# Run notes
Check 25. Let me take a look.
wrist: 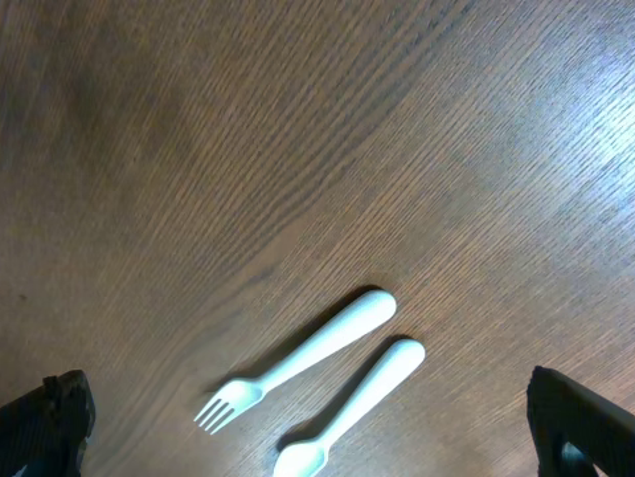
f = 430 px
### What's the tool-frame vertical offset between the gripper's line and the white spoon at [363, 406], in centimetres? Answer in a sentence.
Offset is 14.5 cm down.

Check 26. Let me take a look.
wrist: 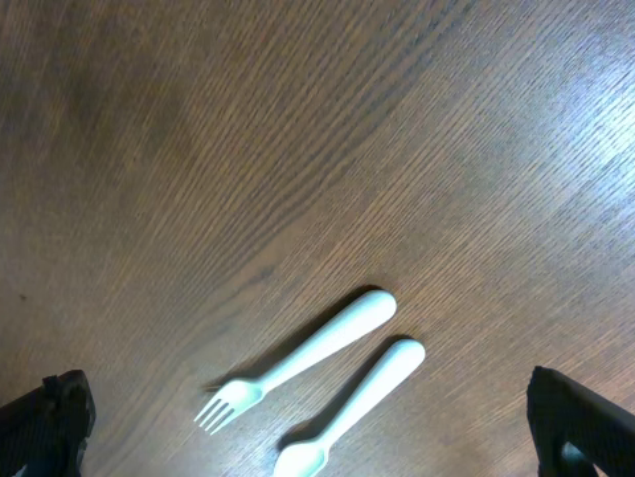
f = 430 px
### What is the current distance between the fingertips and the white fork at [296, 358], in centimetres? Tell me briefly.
17.3 cm away.

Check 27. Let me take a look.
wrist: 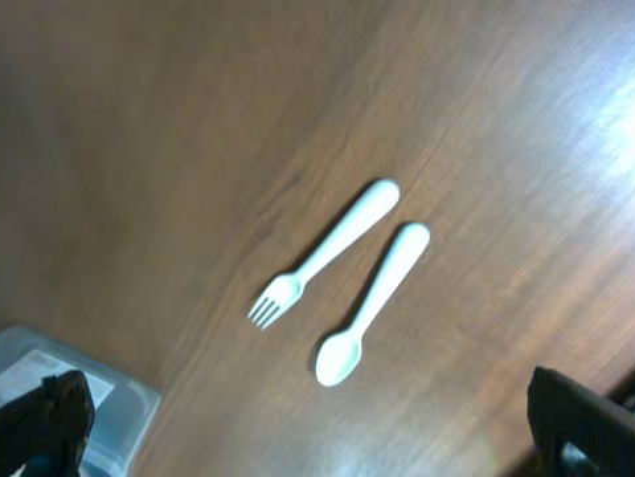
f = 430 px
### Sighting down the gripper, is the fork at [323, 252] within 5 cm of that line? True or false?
false

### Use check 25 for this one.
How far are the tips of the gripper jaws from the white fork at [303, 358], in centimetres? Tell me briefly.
Roughly 17.3 cm.

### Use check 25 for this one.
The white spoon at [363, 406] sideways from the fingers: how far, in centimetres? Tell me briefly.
4.1 cm to the right, roughly.

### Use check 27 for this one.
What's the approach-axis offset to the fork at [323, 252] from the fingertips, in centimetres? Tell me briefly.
22.3 cm more.

